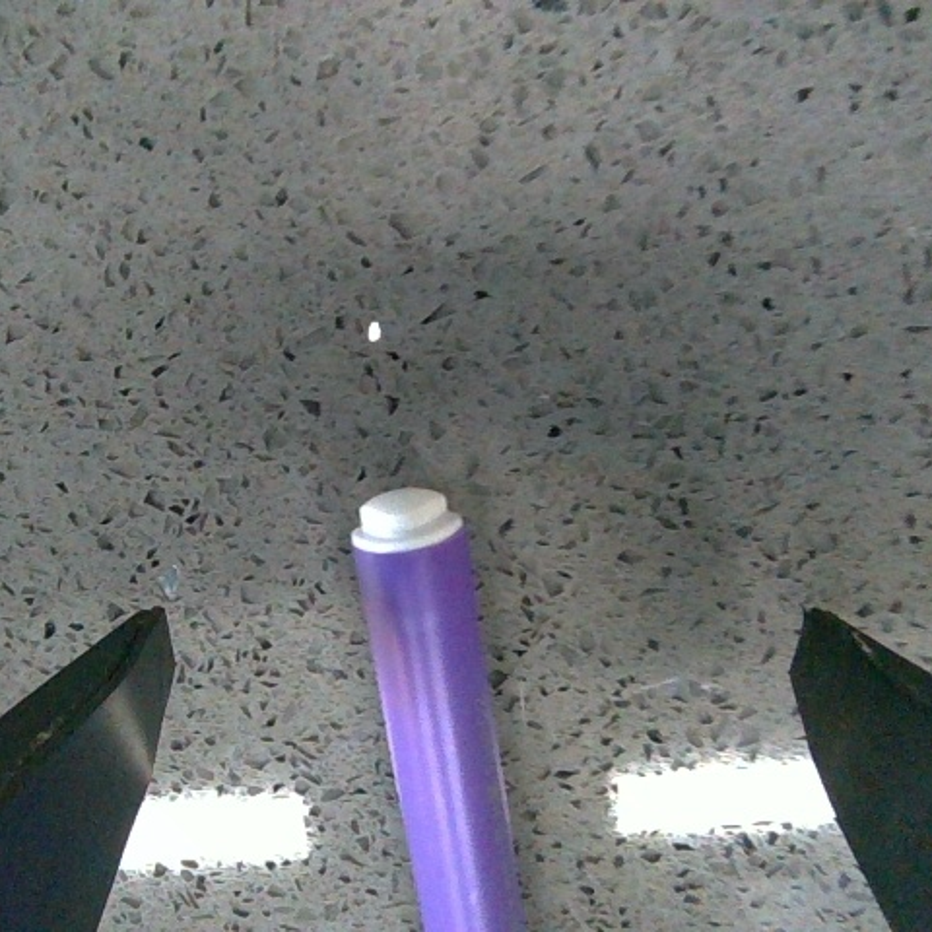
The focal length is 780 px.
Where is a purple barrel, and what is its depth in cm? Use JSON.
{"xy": [412, 548], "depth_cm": 10.2}
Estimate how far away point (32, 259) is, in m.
0.110
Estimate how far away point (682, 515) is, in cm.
11.1
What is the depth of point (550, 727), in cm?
11.7
